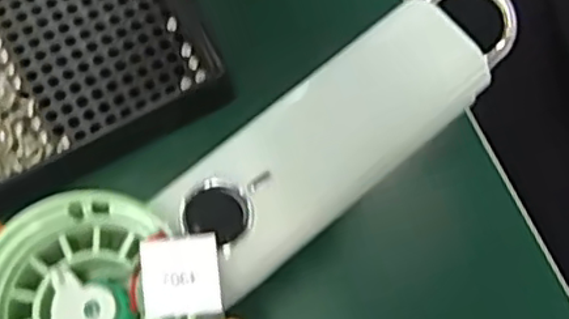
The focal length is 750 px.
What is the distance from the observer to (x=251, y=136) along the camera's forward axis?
0.791ft

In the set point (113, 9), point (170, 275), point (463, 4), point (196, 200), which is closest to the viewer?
point (170, 275)

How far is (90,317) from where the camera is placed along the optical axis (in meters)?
0.21

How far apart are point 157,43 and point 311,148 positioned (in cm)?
8.2

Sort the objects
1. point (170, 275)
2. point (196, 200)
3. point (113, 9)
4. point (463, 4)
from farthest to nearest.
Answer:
point (113, 9)
point (463, 4)
point (196, 200)
point (170, 275)

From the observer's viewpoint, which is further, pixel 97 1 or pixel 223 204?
pixel 97 1

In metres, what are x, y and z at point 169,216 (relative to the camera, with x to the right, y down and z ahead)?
(-0.036, 0.018, 0.233)

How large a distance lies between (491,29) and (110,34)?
5.40 inches

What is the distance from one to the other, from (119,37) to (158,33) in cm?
1.4

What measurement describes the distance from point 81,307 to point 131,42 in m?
0.11

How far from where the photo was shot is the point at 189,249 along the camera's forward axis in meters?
0.20

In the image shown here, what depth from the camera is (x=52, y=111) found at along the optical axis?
27.3cm

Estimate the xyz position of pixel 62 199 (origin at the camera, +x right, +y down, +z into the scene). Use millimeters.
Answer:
(-63, 11, 215)

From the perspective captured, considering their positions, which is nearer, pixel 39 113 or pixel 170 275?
pixel 170 275

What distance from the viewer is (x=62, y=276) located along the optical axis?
0.22m

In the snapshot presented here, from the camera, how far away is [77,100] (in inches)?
10.79

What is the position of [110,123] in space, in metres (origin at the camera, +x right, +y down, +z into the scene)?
(-0.062, -0.013, 0.269)

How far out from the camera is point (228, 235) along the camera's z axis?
22.5 cm

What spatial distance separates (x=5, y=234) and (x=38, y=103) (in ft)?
0.25

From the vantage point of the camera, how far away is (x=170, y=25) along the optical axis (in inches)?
11.09

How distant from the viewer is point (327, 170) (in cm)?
23.4

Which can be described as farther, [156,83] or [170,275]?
[156,83]
